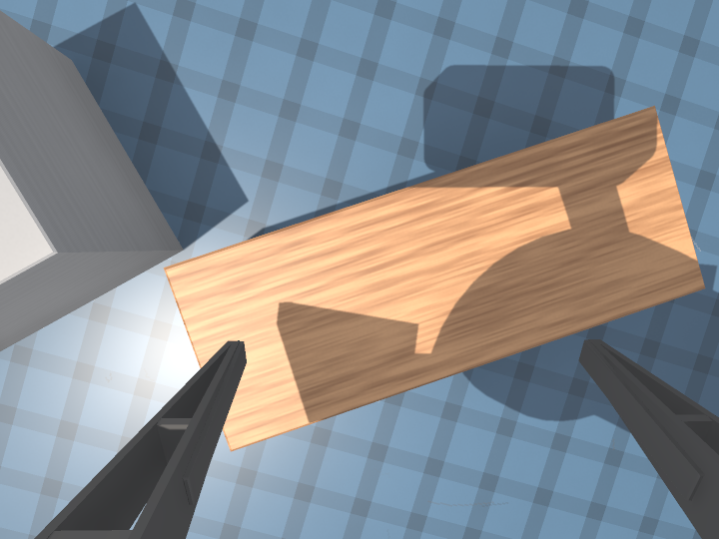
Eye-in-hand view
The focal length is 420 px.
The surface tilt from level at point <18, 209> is 0°.
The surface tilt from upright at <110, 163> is 0°.
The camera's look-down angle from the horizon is 86°.
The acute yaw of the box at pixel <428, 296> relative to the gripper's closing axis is 18°.
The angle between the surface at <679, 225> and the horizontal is 0°.
